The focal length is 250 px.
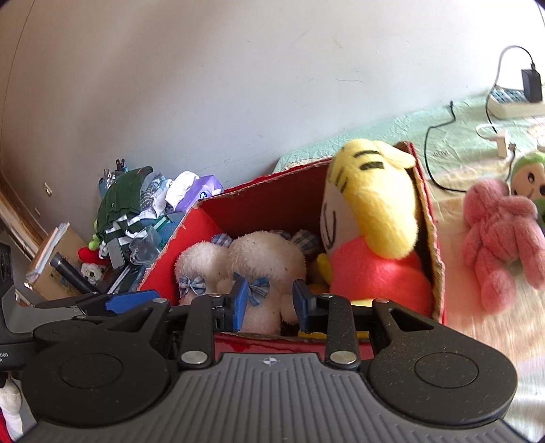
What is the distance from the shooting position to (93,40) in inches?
20.53

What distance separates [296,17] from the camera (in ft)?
1.44

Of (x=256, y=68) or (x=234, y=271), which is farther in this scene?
(x=256, y=68)

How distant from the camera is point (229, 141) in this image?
0.72 m

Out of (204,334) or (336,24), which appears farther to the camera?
(336,24)

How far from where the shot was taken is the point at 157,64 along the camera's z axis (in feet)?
1.89

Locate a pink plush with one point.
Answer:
(501, 235)

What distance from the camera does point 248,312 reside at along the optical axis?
8.28 inches

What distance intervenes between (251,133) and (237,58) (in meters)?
0.22

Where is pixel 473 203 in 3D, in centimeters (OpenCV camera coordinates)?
(21.9, -1.9, 21.2)

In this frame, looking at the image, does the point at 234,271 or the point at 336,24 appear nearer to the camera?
the point at 234,271

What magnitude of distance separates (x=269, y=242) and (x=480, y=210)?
228mm

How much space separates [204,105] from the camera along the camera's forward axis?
0.65 metres

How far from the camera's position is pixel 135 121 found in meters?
0.73

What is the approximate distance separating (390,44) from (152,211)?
75.2 cm

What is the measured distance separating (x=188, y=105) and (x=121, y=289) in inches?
22.29

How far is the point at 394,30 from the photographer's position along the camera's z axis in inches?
15.76

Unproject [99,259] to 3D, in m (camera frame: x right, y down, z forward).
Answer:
(-0.647, 0.143, 0.790)
